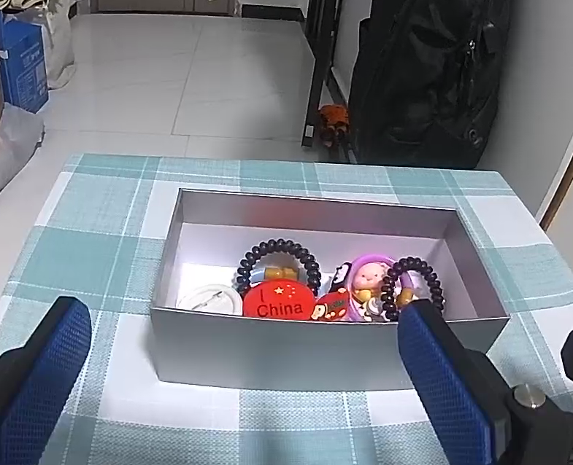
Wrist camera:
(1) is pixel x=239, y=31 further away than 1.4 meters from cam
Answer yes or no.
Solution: yes
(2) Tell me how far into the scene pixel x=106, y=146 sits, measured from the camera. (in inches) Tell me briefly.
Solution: Seen from the camera, pixel x=106, y=146 lies at a depth of 46.1 inches.
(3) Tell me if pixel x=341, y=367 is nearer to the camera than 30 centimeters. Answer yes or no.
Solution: yes
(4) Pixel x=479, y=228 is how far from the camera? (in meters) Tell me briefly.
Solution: In this image, the depth of pixel x=479, y=228 is roughly 0.378 meters.
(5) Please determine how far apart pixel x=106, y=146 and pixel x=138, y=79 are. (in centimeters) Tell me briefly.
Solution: The distance separating pixel x=106, y=146 and pixel x=138, y=79 is roughly 50.5 centimeters.
